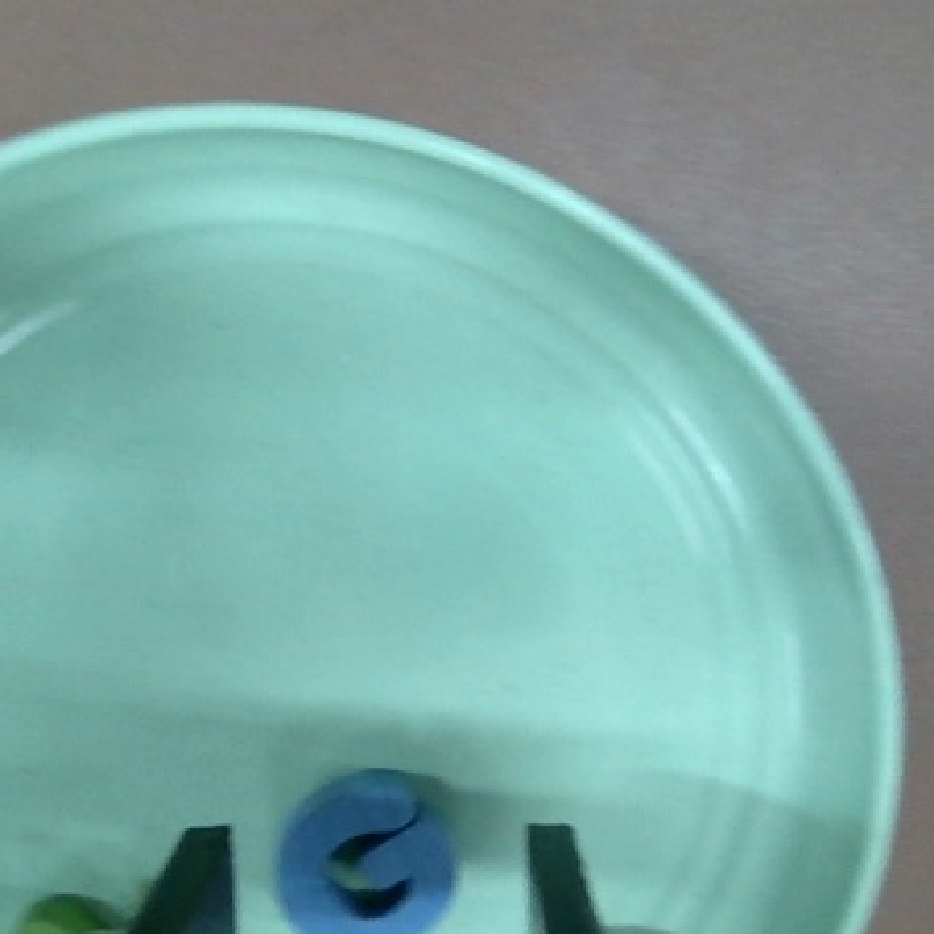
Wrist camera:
Hey, is the blue round letter within 1 inch of your fingertips right now? Format: JSON
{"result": true}
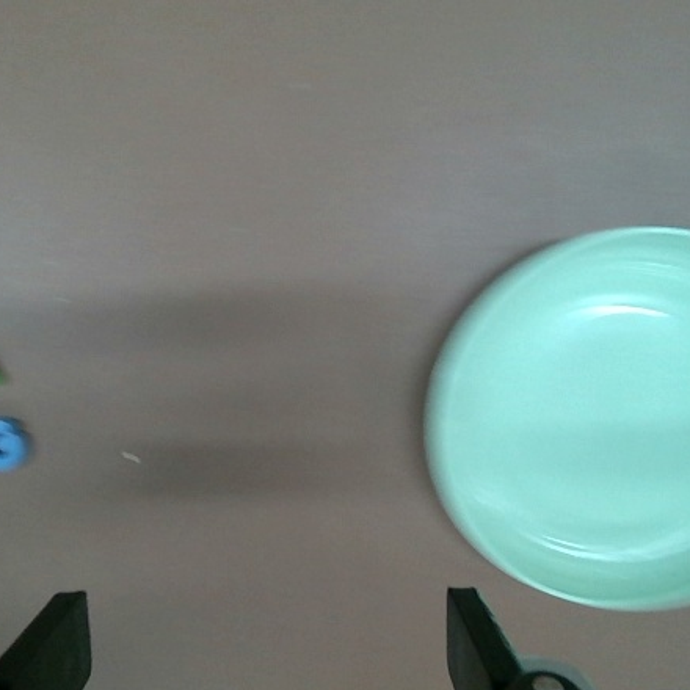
Hey, is the mint green plate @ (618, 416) within 5 inches of your fingertips right now? Format: JSON
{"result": false}
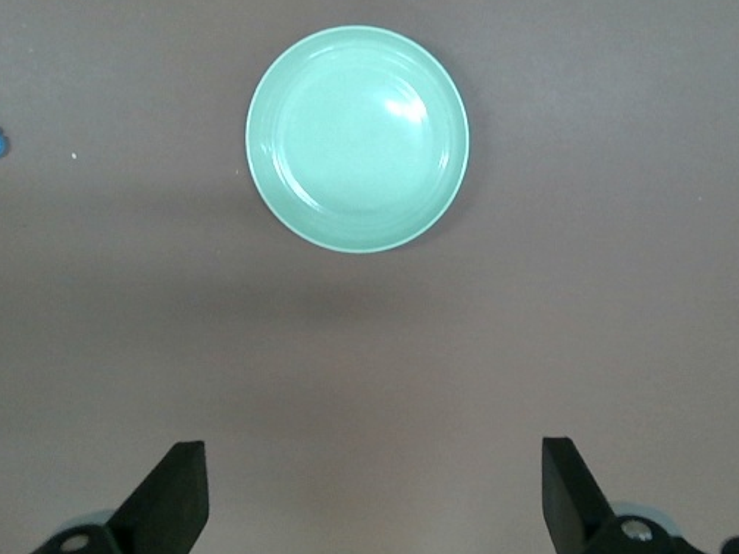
Hey, is the mint plate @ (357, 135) within 34 inches of your fingertips right now? Format: JSON
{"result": true}
